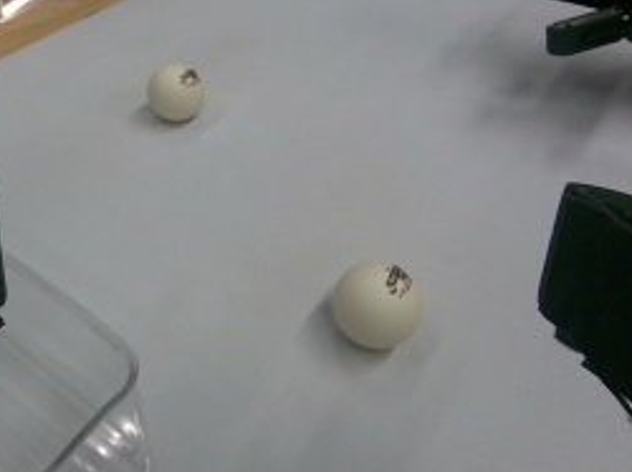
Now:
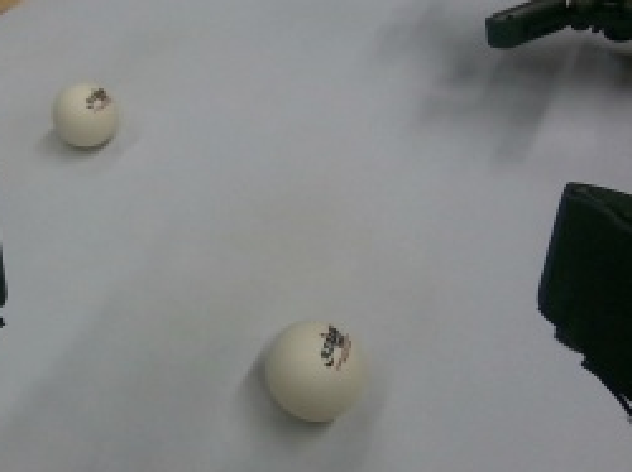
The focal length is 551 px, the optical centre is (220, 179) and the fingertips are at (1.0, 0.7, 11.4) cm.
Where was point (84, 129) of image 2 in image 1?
[176, 103]
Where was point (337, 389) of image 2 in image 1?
[399, 315]
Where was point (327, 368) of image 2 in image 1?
[391, 295]
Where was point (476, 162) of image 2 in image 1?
[530, 161]
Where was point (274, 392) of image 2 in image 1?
[339, 322]
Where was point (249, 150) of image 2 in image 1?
[321, 134]
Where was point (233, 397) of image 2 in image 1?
[301, 327]
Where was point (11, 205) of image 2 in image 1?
[105, 163]
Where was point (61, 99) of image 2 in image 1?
[157, 76]
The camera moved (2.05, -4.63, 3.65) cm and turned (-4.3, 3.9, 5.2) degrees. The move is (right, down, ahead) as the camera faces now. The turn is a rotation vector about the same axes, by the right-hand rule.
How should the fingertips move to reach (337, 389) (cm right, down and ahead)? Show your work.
Same point in image 1: (399, 315)
Lens distortion: small
With the camera's turn undone = (399, 315) rotated by (4.3, -3.9, -5.2) degrees = (365, 255)
Shift in y = 255 - 389 = -134 px
Pixels from centre = 255 - 179 = 76 px
Depth = (focal length * move down - pixels from centre * move ahead) / shift = (551 * (-4.63) - 76 * 3.65) / (-134) = (-2551.13 - 277.4) / (-134) = -2828.53 / (-134) = 21.1 cm
Right of the camera = (x - centre x) * depth / focal length = (337 - 220) * 21.1 / 551 = 4.5 cm
Down from the camera = (y - centre y) * depth / focal length = (389 - 179) * 21.1 / 551 = 8.0 cm
Offset = (right, down, depth) - fingertips = (4.5, 8.0, 21.1) - (1.0, 0.7, 11.4) = (3.5, 7.3, 9.7) cm
Between the fingers? no
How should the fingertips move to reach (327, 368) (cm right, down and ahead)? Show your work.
Same point in image 1: (391, 295)
Lens distortion: small
With the camera's turn undone = (391, 295) rotated by (4.3, -3.9, -5.2) degrees = (357, 237)
Shift in y = 237 - 368 = -131 px
Pixels from centre = 237 - 179 = 58 px
Depth = (focal length * move down - pixels from centre * move ahead) / shift = (551 * (-4.63) - 58 * 3.65) / (-131) = (-2551.13 - 211.7) / (-131) = -2762.83 / (-131) = 21.1 cm
Right of the camera = (x - centre x) * depth / focal length = (327 - 220) * 21.1 / 551 = 4.1 cm
Down from the camera = (y - centre y) * depth / focal length = (368 - 179) * 21.1 / 551 = 7.2 cm
Offset = (right, down, depth) - fingertips = (4.1, 7.2, 21.1) - (1.0, 0.7, 11.4) = (3.1, 6.5, 9.7) cm
Between the fingers? no
